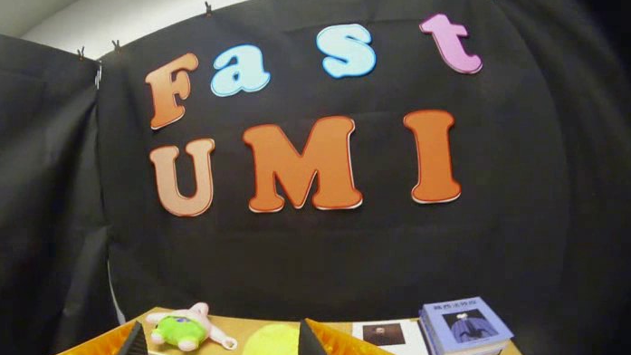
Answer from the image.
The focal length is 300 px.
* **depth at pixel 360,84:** 91.9cm
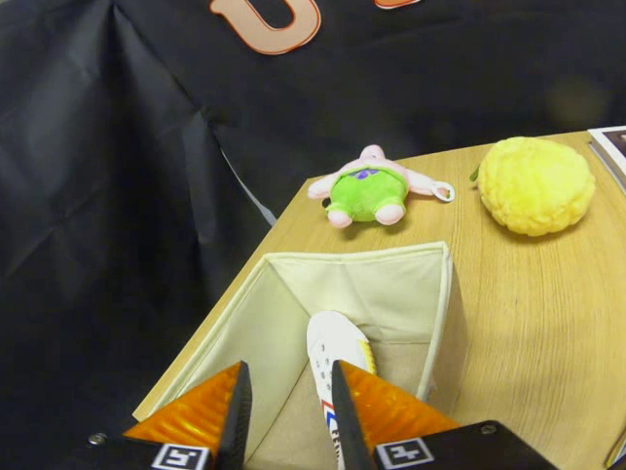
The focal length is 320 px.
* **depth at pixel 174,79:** 88.0cm
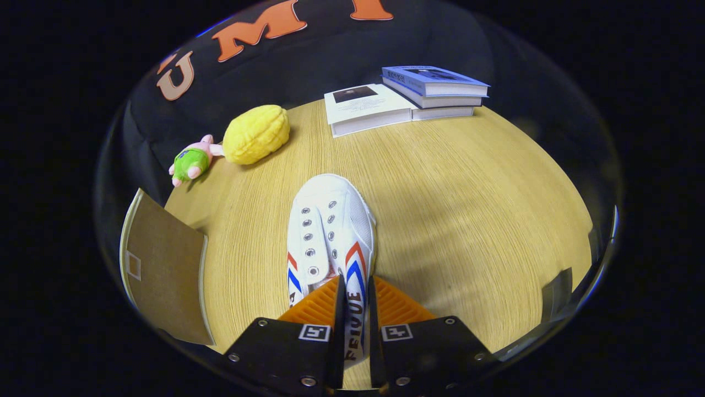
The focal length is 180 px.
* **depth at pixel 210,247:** 24.2cm
